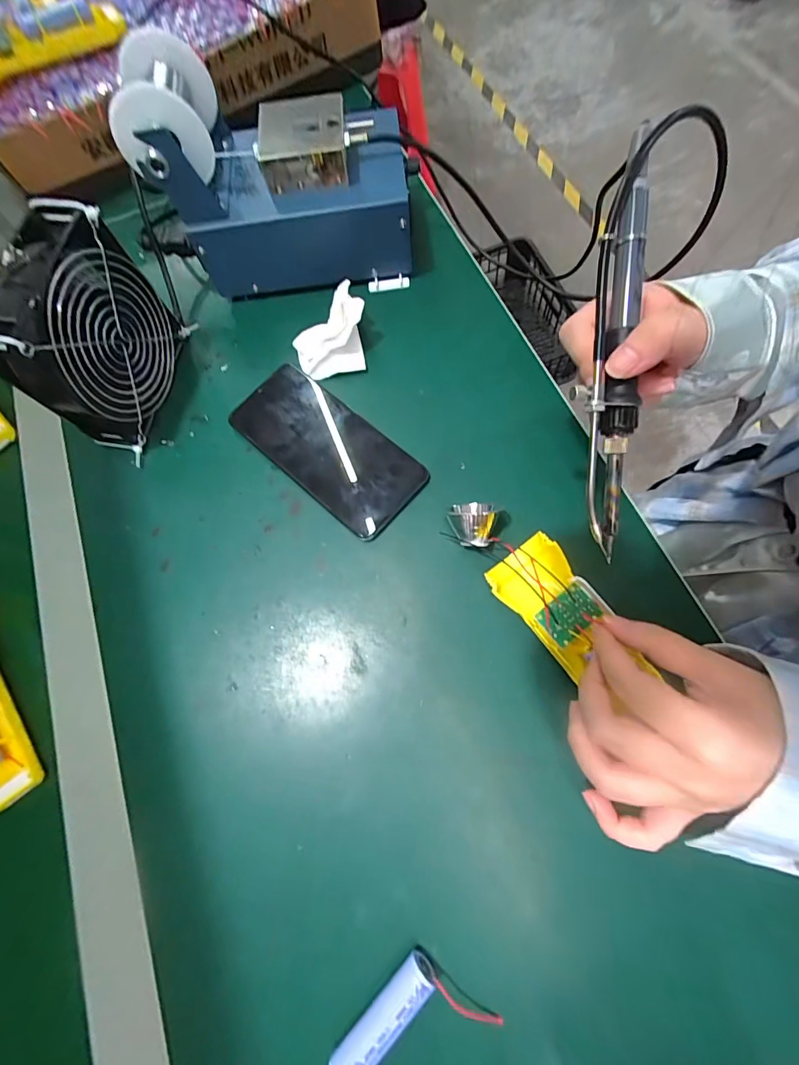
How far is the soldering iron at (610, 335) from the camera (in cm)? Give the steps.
Edges: (629, 150), (610, 559)
Physical size across the view ≈ 21.2 cm
Apparent size = sqrt((629 - 610)^2 + (559 - 150)^2) = 409 px
Focal length ≈ 430 px
Distance = focal length * physical size / apparent size = 430 * 21.2 / 409 = 22.3 cm
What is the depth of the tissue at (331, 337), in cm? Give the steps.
Edges: (344, 280), (343, 374)
Physical size across the view ≈ 7.7 cm
Apparent size = sqrt((344 - 343)^2 + (374 - 280)^2) = 94 px
Distance = focal length * physical size / apparent size = 430 * 7.7 / 94 = 35.2 cm
